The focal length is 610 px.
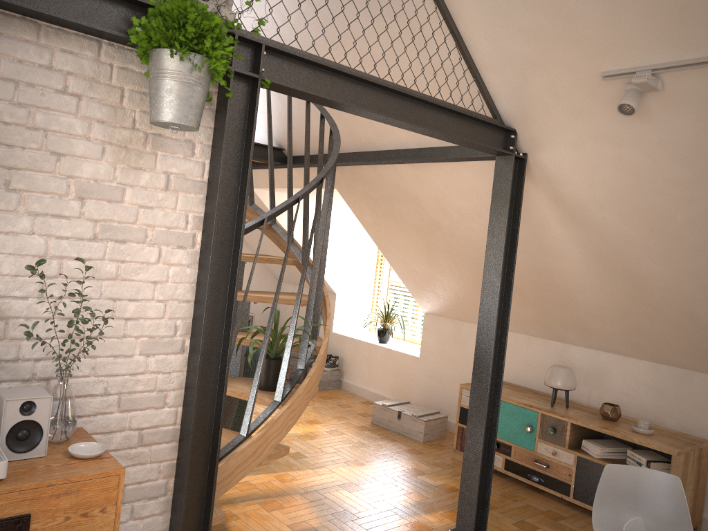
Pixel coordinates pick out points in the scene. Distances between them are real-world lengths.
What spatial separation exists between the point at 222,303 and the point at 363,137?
2.45m

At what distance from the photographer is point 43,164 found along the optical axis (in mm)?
2085

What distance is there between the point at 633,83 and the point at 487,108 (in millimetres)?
984

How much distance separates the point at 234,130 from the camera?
2.50 meters

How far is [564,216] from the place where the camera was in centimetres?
396

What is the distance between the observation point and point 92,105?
2.18m

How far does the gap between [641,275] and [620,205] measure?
24.6 inches

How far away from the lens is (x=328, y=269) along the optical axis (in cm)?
737

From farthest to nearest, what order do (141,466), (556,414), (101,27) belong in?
(556,414) > (141,466) > (101,27)

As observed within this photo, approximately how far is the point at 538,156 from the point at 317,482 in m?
2.70

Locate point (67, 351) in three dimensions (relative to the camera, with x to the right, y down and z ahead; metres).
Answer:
(-0.94, 0.37, 2.01)

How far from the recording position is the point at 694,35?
103 inches

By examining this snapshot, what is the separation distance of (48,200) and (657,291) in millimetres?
3585

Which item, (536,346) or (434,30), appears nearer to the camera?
(434,30)

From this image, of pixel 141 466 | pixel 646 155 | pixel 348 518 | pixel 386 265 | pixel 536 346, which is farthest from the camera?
pixel 386 265

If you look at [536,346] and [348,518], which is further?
[536,346]

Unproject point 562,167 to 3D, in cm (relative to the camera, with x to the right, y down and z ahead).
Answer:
(124, -43, 366)

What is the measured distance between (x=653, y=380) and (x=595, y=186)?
1869mm

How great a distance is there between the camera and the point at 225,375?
2.49 metres

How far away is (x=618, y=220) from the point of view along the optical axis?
371cm

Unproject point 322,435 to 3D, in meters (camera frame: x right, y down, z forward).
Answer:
(-0.28, 1.74, 5.43)

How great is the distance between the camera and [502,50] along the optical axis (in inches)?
129

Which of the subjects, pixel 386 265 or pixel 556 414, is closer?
pixel 556 414
